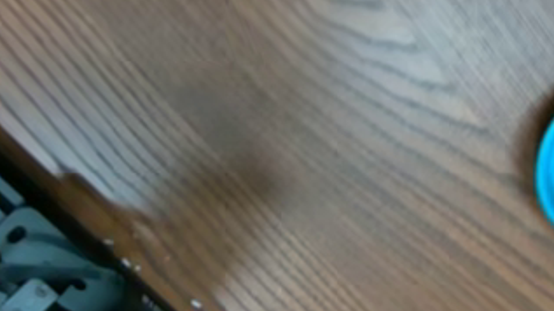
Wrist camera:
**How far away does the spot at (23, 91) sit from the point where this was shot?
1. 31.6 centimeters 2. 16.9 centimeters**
1.

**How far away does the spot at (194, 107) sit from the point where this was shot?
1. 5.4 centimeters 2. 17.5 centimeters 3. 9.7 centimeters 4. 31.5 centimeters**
4.

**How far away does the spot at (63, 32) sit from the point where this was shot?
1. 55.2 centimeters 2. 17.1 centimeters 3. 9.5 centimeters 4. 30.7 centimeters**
4.

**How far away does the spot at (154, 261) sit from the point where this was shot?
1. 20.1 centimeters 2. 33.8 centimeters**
2.

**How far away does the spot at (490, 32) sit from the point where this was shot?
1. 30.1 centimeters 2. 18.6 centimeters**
1.

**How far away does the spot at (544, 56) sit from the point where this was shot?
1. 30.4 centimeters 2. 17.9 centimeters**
1.

